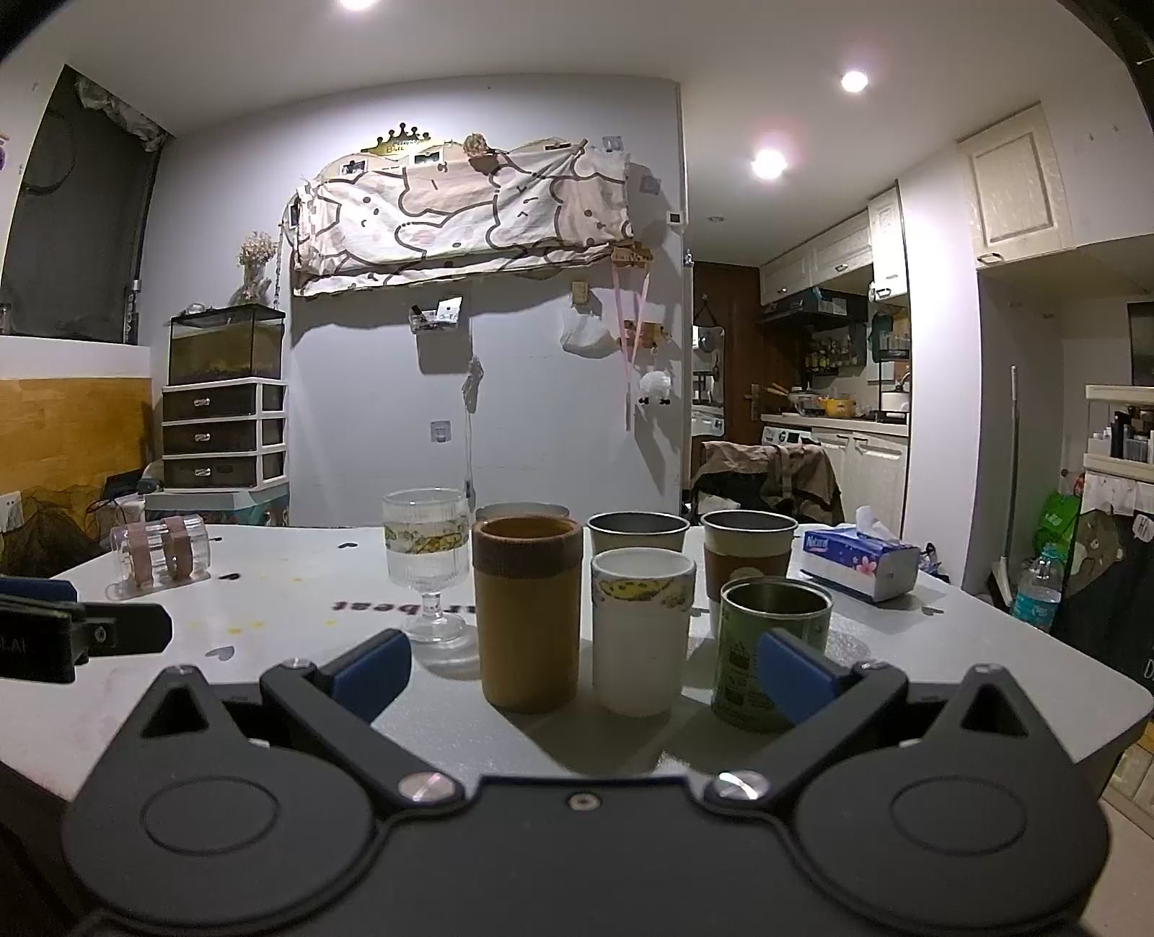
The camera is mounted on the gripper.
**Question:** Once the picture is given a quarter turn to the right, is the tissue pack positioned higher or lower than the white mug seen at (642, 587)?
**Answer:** lower

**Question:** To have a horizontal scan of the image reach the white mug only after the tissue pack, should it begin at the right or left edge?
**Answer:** right

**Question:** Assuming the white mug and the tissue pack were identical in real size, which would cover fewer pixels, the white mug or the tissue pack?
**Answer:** the tissue pack

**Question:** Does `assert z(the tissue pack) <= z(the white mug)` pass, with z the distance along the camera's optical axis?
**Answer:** no

